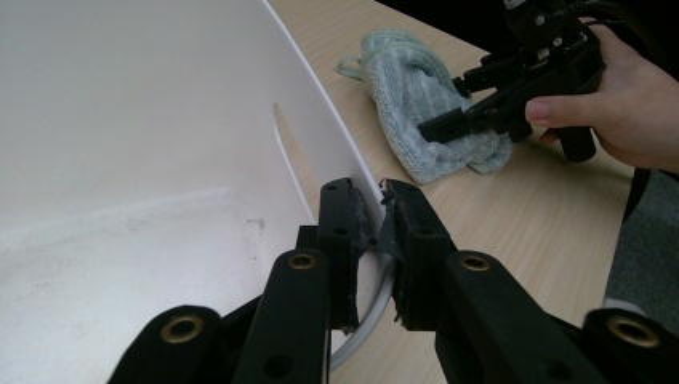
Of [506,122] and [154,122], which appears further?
[506,122]

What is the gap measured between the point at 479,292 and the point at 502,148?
0.269 metres

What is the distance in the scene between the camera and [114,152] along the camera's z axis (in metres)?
0.231

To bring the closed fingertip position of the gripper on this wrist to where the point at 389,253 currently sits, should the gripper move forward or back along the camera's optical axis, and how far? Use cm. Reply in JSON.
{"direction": "back", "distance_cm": 3.0}

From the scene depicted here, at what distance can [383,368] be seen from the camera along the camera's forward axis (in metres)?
0.204

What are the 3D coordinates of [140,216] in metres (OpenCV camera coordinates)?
(-0.140, 0.017, 0.243)

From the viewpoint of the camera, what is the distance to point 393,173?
30.0 centimetres

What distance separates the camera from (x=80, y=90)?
20.9cm

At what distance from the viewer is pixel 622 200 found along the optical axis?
0.311 m

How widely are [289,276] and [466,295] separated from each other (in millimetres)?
34

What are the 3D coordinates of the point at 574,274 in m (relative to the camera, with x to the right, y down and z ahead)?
(0.175, 0.062, 0.258)

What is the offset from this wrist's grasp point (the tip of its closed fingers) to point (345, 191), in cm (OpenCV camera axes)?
(-0.8, -0.8, -0.3)

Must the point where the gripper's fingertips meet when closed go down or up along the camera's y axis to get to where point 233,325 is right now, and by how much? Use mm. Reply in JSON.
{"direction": "down", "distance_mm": 18}

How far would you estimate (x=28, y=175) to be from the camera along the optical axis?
215 mm

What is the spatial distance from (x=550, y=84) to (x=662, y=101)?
0.072 m

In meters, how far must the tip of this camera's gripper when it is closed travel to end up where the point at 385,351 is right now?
0.132

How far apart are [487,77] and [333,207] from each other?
0.915 ft

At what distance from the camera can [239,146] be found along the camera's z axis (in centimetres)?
24.8

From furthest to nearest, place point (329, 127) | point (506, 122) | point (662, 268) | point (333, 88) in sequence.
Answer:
point (662, 268) → point (333, 88) → point (506, 122) → point (329, 127)

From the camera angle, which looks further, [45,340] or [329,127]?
[45,340]

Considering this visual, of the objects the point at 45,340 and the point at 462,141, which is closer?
the point at 45,340

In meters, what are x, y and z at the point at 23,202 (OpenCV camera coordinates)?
(-0.201, 0.006, 0.220)

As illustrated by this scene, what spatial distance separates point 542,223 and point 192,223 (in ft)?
0.898

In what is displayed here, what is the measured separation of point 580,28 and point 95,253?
0.362m

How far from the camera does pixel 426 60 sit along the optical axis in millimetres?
304

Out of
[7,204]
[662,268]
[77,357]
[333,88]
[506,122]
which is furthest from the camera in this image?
[662,268]

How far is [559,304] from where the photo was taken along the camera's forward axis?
242mm
